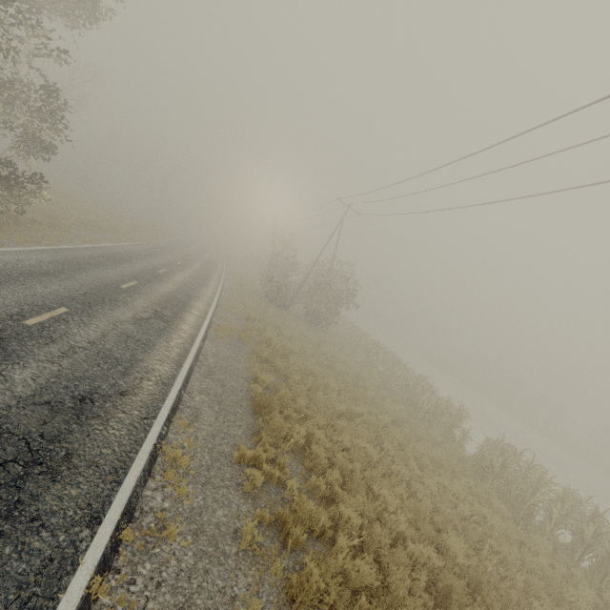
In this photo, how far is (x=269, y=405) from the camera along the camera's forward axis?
900 cm

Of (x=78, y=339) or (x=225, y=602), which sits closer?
(x=225, y=602)

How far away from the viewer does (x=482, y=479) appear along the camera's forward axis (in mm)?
12773

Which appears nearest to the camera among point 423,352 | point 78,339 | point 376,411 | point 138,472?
point 138,472

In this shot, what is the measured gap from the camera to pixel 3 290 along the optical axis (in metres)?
7.94

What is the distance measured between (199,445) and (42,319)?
16.6 feet

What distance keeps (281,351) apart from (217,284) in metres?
12.0

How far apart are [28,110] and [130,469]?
15352mm

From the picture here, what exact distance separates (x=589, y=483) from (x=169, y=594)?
3433 centimetres

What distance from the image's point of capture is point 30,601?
9.89ft

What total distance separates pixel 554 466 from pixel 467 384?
28669 mm

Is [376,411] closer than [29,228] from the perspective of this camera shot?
Yes

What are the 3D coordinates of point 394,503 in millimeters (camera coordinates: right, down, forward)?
(2278, 5080, 7797)

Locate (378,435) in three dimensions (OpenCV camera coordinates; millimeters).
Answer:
(2814, 4955, 11617)

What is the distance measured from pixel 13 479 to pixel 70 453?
754mm

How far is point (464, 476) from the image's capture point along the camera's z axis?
11.7 metres

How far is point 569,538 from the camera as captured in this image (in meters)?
12.7

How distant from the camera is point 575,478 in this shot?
78.3ft

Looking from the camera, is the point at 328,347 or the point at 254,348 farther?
the point at 328,347

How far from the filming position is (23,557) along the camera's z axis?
10.8 feet

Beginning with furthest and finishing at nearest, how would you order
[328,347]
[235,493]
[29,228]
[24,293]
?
[328,347] → [29,228] → [24,293] → [235,493]

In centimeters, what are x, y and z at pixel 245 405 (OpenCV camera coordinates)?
(-177, 298, 905)
